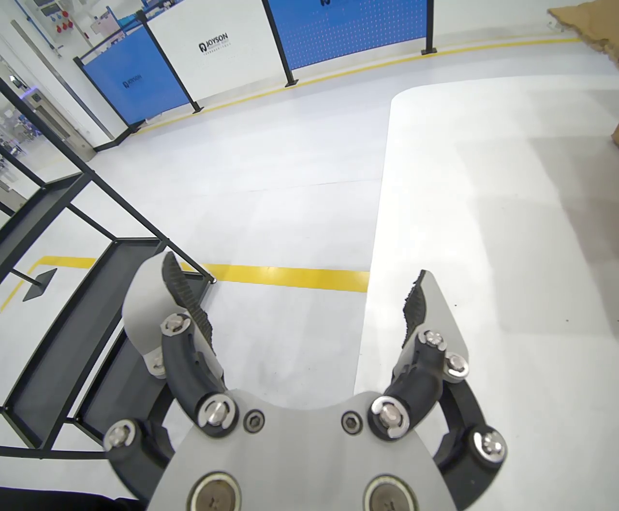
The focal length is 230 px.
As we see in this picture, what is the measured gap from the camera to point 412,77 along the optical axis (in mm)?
1808

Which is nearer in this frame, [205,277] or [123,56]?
[205,277]

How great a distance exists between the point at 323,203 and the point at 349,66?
6.487ft

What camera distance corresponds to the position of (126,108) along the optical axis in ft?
10.204

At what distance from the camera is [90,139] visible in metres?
3.247

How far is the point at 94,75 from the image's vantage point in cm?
281.1

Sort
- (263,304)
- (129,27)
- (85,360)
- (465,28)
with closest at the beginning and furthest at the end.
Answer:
(85,360), (263,304), (465,28), (129,27)

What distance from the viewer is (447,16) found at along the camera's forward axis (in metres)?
1.793

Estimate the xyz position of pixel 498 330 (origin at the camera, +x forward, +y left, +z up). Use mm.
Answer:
(197, -176, -62)

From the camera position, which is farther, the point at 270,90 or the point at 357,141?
the point at 270,90

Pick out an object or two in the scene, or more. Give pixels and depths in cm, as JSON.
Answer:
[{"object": "black metal rack", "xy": [72, 315], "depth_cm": 83.0}]

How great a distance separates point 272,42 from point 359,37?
33.53 inches

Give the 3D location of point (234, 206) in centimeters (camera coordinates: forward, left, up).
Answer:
(147.2, 41.6, 34.4)

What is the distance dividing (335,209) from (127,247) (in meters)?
0.993

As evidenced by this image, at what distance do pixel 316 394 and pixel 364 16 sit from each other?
2896 mm

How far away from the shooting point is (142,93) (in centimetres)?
289.4

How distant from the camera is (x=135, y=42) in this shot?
2410mm

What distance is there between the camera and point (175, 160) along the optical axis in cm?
217.7
